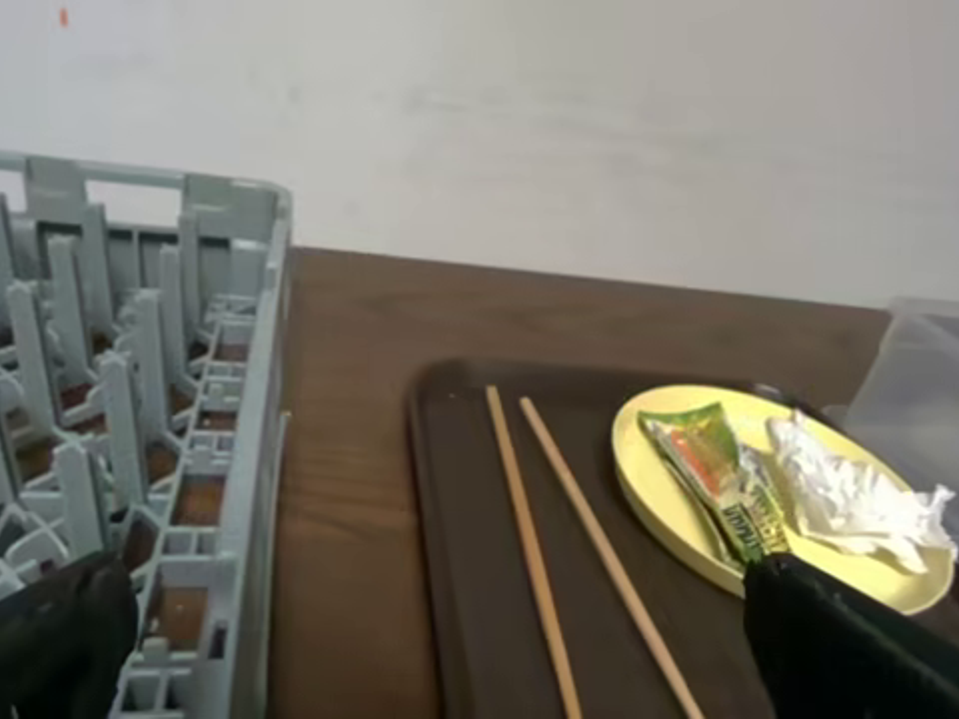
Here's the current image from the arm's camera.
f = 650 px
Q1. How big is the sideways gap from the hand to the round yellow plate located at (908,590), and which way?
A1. right: 9.5 inches

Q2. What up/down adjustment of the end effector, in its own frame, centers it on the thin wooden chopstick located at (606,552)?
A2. down: 6.1 inches

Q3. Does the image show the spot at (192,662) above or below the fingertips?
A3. below

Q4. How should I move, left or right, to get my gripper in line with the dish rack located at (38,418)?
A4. left

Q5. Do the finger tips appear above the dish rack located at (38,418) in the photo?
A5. no

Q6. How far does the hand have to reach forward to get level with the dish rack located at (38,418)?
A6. 7.9 inches

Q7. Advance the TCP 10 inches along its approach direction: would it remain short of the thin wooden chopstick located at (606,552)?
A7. no

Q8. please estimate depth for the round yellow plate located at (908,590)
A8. 12.9 inches

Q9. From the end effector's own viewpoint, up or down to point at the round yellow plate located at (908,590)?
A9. down

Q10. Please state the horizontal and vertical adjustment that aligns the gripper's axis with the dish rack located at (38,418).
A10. left: 7.7 inches and down: 3.6 inches

